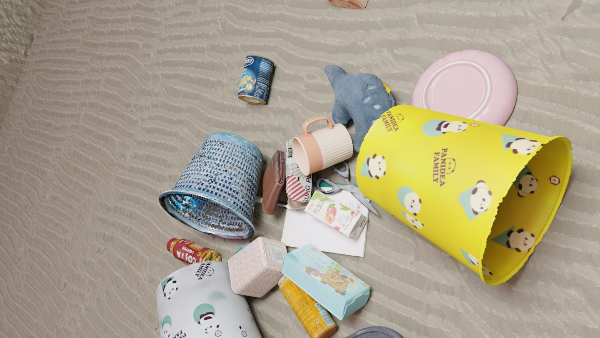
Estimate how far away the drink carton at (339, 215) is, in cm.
88.3
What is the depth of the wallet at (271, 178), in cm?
97.7
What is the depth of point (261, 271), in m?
0.901
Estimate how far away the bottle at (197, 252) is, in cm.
112.8
